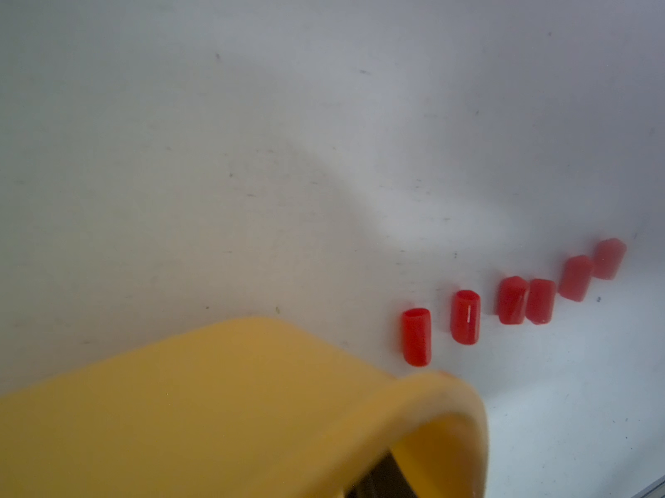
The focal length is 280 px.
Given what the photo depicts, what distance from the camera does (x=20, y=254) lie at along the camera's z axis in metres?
0.066

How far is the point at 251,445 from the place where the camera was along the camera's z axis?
0.061 metres

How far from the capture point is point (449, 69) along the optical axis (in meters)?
0.109

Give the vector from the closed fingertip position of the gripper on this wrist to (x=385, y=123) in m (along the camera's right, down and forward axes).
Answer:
(0.025, -0.092, 0.006)

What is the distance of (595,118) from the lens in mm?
153

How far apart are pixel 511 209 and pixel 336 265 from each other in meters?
0.095

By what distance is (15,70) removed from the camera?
0.059 meters

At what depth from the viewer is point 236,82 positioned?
79 mm

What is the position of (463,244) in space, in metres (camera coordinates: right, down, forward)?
(0.059, -0.002, 0.132)

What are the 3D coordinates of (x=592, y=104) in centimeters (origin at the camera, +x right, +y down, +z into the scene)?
(13.2, -6.9, 14.9)

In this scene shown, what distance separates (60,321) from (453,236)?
5.60 inches

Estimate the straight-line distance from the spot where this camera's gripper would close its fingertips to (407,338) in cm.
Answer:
5.2

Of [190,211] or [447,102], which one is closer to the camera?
[190,211]

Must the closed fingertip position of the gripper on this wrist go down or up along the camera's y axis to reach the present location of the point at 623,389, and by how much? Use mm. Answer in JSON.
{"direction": "down", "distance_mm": 59}

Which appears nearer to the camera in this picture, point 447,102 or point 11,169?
point 11,169

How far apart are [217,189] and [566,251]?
0.190 m

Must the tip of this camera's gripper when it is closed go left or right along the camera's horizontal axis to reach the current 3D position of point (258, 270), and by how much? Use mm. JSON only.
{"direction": "left", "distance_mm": 20}

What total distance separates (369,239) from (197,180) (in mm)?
63

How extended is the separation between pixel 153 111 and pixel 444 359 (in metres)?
0.154

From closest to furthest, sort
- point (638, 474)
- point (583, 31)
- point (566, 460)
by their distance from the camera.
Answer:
1. point (583, 31)
2. point (566, 460)
3. point (638, 474)

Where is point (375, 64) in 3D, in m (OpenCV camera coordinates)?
(0.014, -0.059, 0.096)

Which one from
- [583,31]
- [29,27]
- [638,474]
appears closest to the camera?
[29,27]

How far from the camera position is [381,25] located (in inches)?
3.68

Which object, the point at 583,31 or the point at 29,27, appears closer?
the point at 29,27

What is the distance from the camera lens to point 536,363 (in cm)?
18.2

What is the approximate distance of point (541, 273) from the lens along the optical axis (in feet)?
0.533

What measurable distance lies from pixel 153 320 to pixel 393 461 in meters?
0.076
